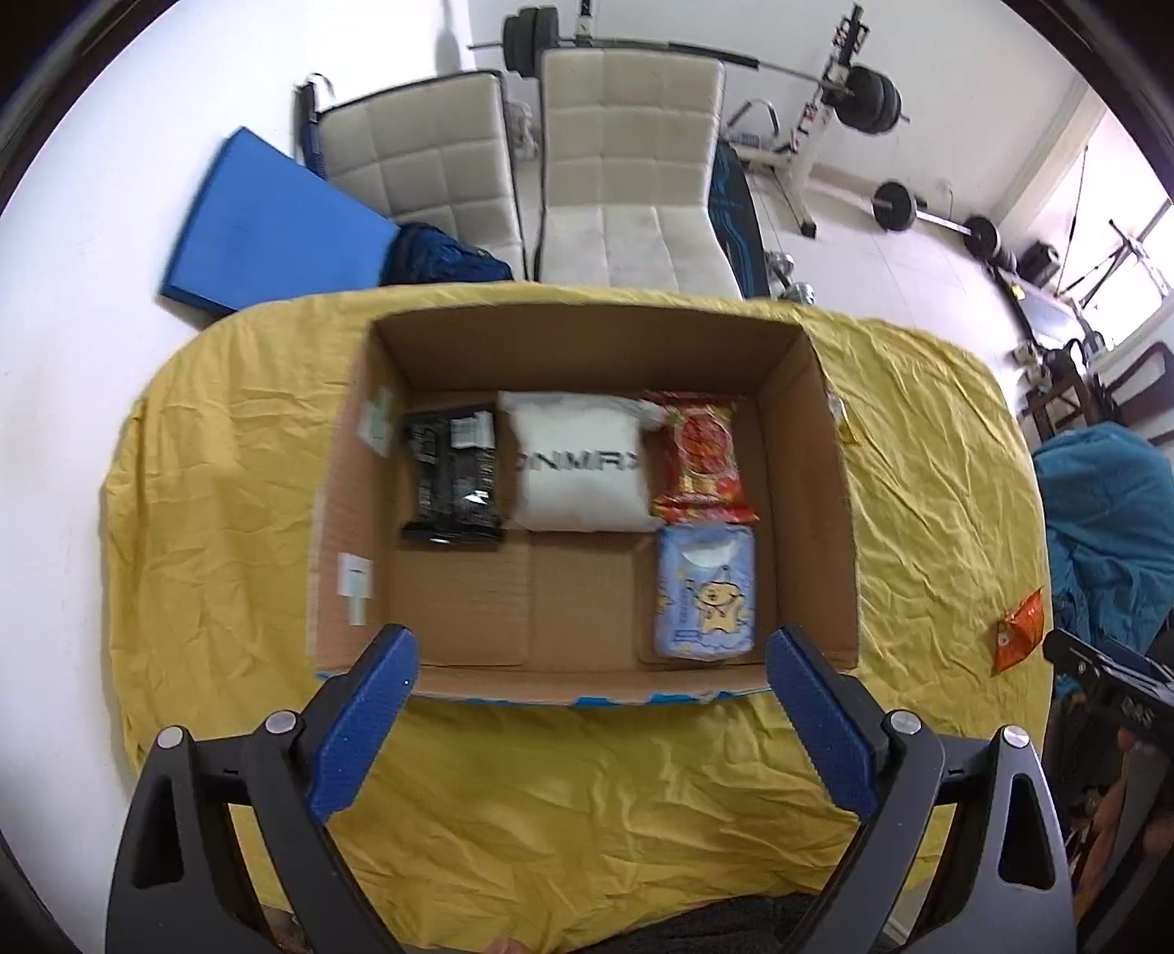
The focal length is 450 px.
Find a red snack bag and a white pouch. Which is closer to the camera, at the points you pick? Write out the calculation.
Red snack bag: at (698, 439), depth: about 34.7 cm
White pouch: at (580, 472), depth: about 31.5 cm
Depths: 31.5 < 34.7
Answer: white pouch
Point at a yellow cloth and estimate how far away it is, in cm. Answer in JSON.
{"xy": [560, 829], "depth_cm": 28.6}
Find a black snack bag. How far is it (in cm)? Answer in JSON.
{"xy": [454, 448], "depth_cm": 35.1}
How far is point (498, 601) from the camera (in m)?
0.338
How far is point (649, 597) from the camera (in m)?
0.345
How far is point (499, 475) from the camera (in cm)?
36.4
